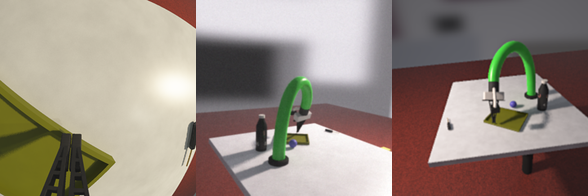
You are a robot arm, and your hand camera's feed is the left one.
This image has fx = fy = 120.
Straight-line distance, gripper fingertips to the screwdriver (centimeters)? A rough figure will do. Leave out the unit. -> 23
